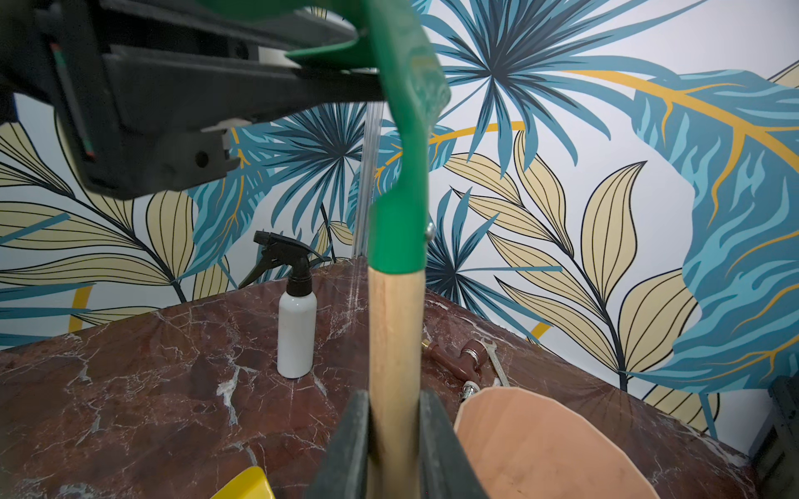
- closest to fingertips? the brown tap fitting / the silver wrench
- The brown tap fitting
